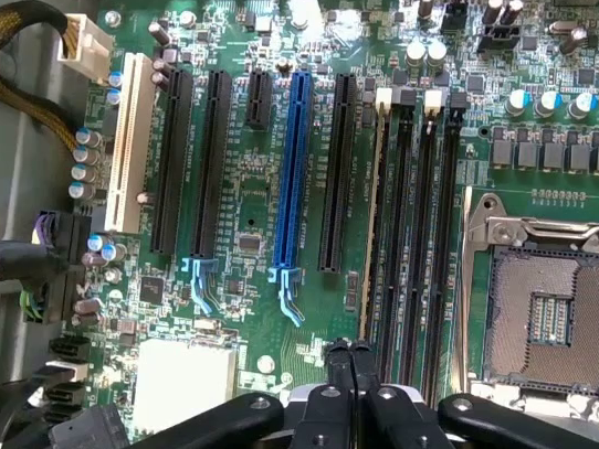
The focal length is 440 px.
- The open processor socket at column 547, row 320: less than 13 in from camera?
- Yes
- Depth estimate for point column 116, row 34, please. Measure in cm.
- About 23.0 cm.
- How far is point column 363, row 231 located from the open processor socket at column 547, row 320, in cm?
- Roughly 8.6 cm in a straight line.
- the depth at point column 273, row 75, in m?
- Looks like 0.212 m.
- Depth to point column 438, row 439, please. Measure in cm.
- 8.4 cm or so.
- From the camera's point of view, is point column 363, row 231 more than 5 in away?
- Yes
